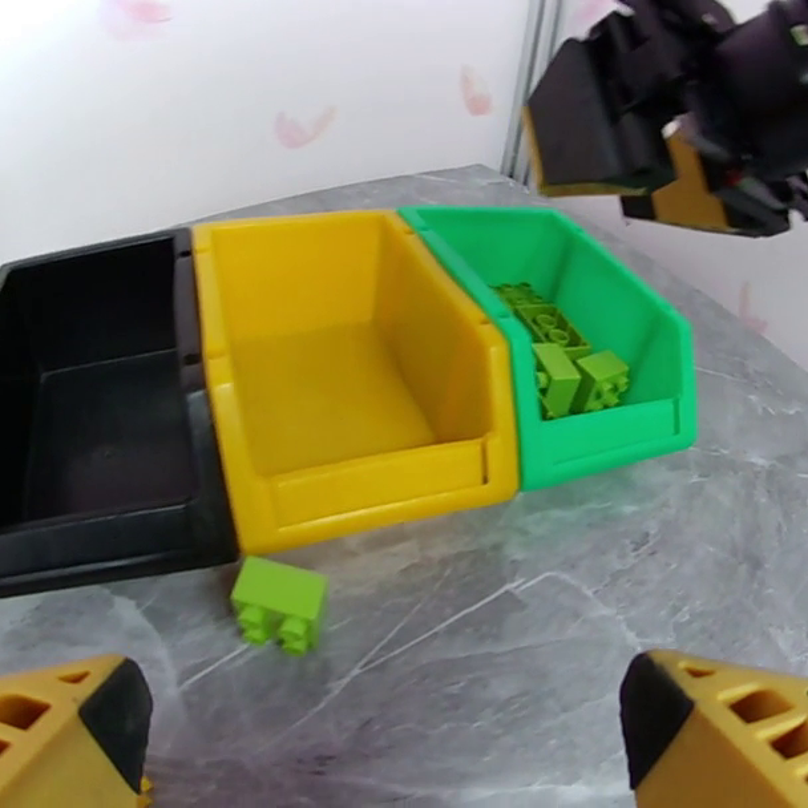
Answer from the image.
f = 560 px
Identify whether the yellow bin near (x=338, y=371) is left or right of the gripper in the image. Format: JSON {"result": "left"}
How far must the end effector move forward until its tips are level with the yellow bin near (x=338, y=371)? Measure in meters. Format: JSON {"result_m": 0.241}
